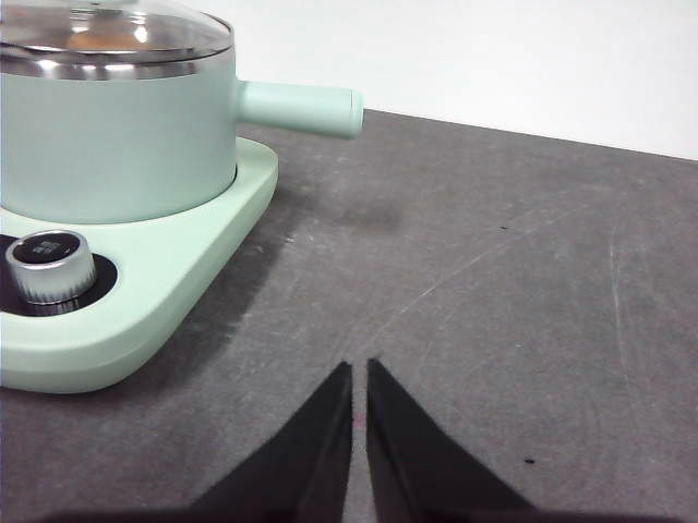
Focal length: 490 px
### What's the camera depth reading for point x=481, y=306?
about 343 millimetres

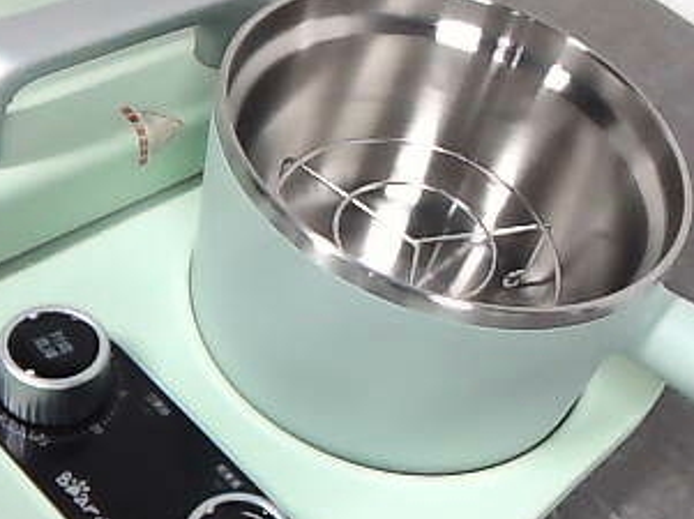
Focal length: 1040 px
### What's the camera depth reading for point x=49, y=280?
about 360 millimetres

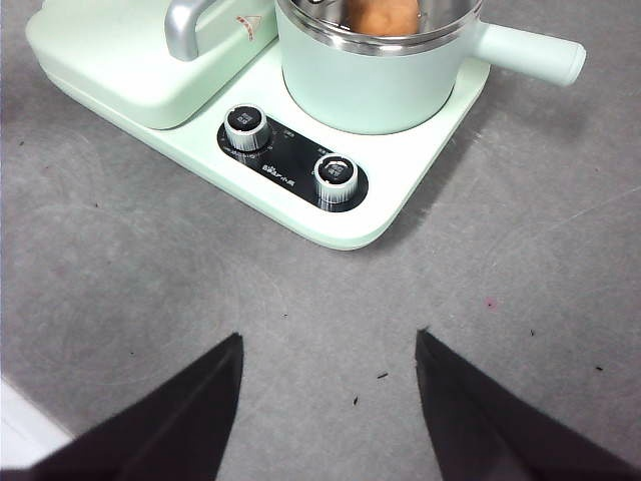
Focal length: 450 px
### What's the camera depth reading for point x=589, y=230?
about 396 millimetres

